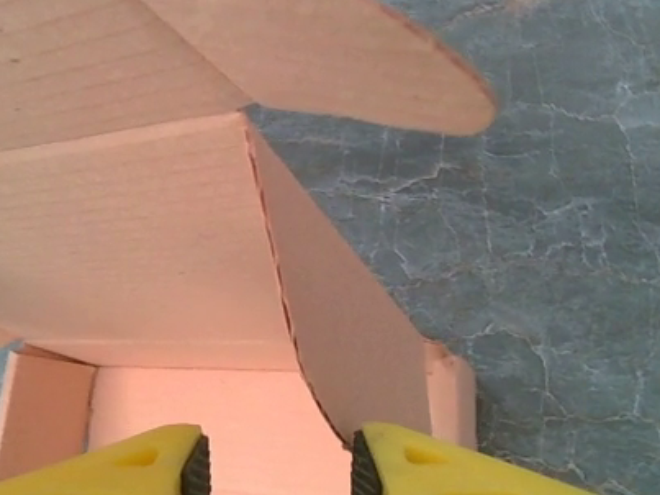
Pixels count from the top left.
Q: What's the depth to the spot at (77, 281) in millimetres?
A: 146
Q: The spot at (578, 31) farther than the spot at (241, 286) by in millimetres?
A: 88
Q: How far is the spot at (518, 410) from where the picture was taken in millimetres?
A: 196
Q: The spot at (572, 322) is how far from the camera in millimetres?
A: 198
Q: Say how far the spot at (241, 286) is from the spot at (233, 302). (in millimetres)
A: 11
